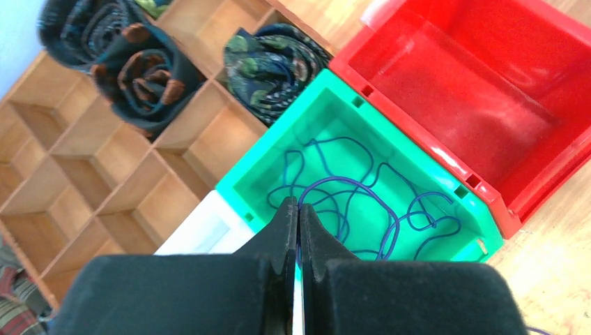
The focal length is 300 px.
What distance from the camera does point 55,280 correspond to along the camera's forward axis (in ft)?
0.953

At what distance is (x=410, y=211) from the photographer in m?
0.264

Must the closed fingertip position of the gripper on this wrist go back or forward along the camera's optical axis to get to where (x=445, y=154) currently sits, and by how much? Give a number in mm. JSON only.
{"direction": "forward", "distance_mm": 42}

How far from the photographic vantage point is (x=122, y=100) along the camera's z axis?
26.4 centimetres

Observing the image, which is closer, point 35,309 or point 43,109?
point 35,309

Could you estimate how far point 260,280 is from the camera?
0.035m

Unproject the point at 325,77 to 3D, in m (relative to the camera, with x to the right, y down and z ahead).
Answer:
(0.018, -0.066, 0.214)

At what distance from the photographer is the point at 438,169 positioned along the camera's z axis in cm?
19.3

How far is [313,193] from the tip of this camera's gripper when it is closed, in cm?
13.4

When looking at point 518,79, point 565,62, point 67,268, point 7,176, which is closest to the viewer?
point 565,62

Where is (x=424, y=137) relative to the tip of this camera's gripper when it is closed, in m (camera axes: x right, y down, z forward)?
(0.081, -0.040, 0.047)

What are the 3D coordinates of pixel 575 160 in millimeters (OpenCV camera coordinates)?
(199, -7, 215)

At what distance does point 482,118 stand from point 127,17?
32.9 centimetres

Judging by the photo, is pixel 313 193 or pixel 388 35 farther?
pixel 313 193

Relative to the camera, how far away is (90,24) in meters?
0.303

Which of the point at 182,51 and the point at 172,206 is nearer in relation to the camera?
the point at 182,51

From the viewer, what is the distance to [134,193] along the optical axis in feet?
0.980

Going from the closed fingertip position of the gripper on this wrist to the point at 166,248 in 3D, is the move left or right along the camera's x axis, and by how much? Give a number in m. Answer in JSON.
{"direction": "left", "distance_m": 0.102}

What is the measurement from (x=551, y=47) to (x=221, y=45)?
0.283 meters

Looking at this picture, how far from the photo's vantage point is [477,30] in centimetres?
23.5

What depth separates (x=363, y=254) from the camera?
26.9 cm

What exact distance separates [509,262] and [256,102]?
0.246 metres

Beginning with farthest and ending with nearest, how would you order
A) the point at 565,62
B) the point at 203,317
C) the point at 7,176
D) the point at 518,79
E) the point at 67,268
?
1. the point at 7,176
2. the point at 67,268
3. the point at 518,79
4. the point at 565,62
5. the point at 203,317

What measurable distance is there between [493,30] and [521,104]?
0.073m

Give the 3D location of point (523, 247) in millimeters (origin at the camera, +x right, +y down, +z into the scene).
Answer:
(185, 64, 247)

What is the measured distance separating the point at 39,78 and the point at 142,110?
0.161 metres

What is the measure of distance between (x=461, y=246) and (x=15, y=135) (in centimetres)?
47.1
